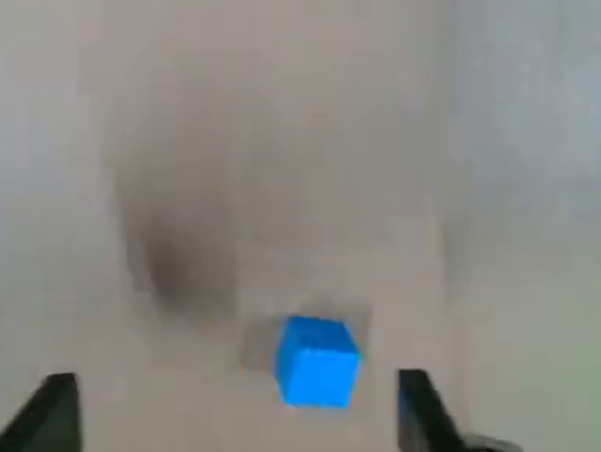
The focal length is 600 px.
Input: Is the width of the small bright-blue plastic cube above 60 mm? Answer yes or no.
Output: no
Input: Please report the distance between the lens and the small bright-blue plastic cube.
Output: ~190 mm
